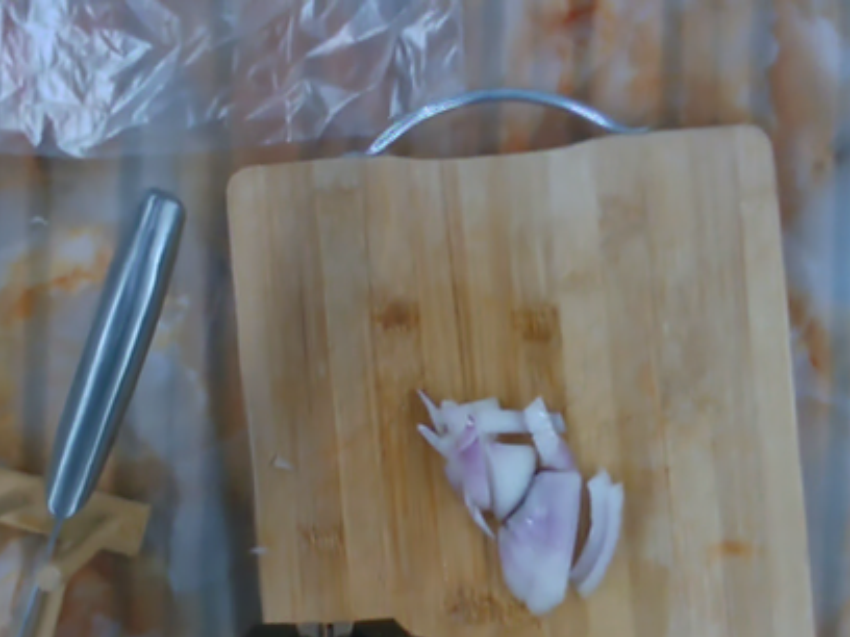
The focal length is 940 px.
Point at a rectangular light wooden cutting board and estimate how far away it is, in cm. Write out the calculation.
Pixel: (369, 311)
Edge pixels: (255, 481), (795, 434)
Apparent size = √((795 - 255)² + (481 - 434)²) = 542 px
Actual size ≈ 23.3 cm
Distance = focal length × actual size / apparent size = 940 × 23.3 / 542 = 40.4 cm
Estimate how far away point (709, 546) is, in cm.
40.8
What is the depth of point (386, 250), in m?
0.41
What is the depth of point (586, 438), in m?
0.41
